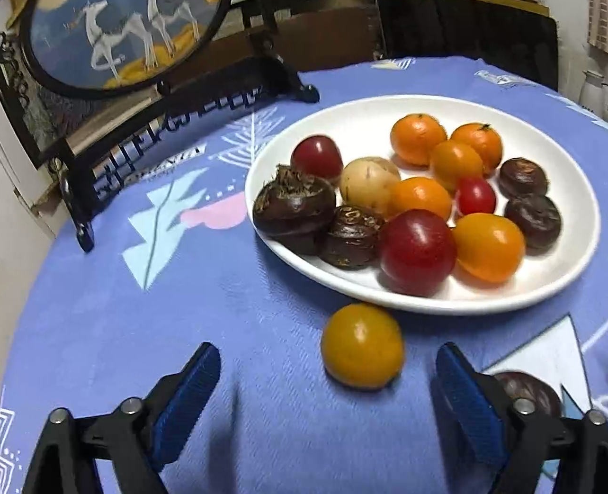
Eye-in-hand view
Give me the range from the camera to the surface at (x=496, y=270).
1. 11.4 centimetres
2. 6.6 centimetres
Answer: 1. 11.4 centimetres
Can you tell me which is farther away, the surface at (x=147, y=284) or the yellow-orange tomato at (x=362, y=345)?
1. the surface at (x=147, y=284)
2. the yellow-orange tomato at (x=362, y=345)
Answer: 1. the surface at (x=147, y=284)
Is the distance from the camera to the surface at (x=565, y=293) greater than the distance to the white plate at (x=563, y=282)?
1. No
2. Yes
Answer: 2. Yes
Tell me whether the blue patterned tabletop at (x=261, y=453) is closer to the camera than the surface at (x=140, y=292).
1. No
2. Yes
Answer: 2. Yes
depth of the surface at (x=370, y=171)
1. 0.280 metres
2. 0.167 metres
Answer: 2. 0.167 metres
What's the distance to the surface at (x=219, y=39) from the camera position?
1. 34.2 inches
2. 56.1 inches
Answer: 1. 34.2 inches
